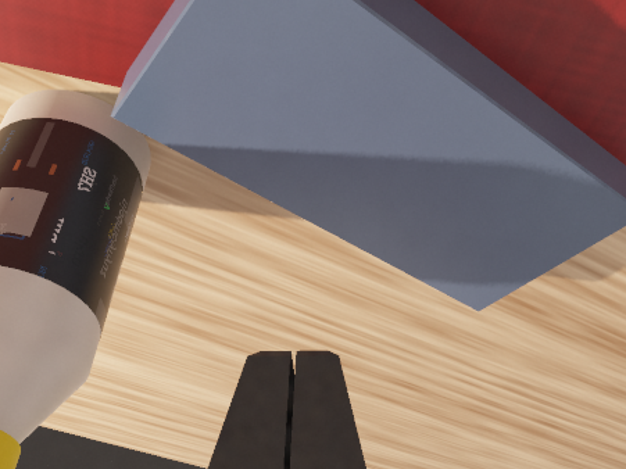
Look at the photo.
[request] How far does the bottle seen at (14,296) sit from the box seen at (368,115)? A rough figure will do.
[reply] Roughly 0.11 meters.
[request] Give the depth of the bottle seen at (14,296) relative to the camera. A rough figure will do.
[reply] About 0.18 meters from the camera.
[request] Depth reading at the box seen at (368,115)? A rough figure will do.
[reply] Close to 0.21 meters.
